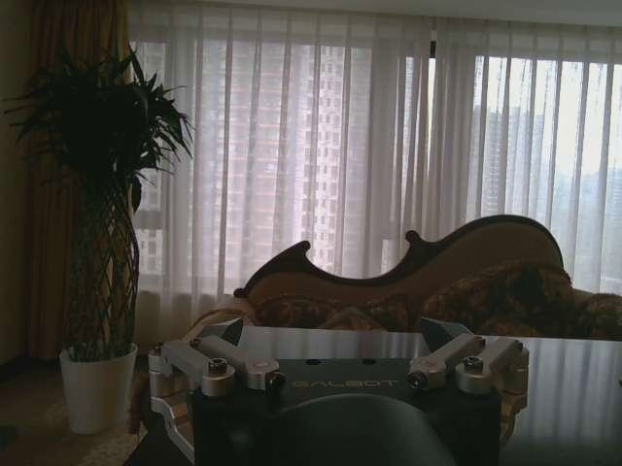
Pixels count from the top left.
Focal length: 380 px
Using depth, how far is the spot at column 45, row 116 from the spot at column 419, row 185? 2.09 m
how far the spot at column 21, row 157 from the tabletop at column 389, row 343 2.53 m
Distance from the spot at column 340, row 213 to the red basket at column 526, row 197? I can't see the red basket here.
